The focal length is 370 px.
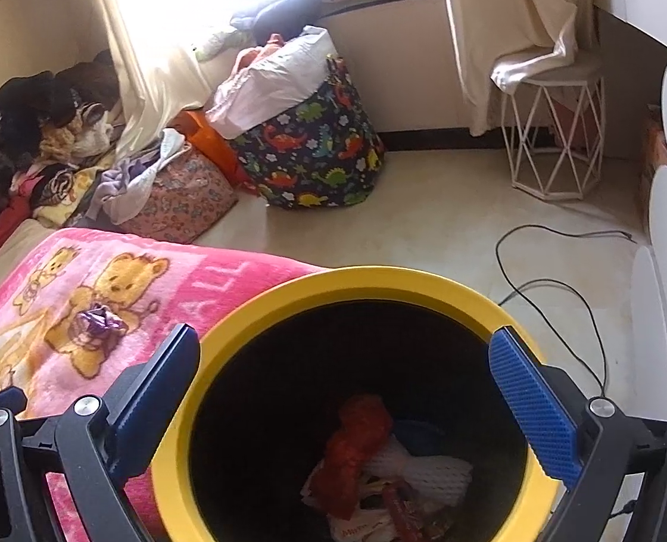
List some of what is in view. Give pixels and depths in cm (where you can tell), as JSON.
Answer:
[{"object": "white foam sleeve", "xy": [430, 472], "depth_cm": 32.3}, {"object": "red net", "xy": [357, 440]}, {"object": "dinosaur-print basket", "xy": [314, 159], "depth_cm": 118.0}, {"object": "pink blanket", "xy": [205, 279], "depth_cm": 41.4}, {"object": "black cable", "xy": [552, 280]}, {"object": "white wire stool", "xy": [553, 135]}]

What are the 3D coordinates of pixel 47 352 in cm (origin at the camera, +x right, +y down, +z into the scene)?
(-41.6, 13.3, 40.4)

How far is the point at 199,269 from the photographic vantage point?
0.433m

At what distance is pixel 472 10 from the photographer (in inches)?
32.36

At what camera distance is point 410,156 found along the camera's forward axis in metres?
1.440

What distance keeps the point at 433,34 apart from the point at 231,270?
1.142m

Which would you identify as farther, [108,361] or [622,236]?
[622,236]

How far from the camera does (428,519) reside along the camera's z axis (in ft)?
1.037

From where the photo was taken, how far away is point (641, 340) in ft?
1.735

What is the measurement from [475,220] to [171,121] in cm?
139.5

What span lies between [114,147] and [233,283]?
1633 mm

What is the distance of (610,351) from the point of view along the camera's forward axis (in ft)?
2.060

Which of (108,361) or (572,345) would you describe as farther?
(572,345)

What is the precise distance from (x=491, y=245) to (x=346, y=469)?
823 mm

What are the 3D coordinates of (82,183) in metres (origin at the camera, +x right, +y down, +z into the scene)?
(-1.250, -0.393, 1.462)

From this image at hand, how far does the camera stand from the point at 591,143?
35.61 inches

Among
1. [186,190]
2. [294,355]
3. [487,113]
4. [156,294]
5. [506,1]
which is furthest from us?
[186,190]

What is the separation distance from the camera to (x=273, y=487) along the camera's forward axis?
1.075 feet
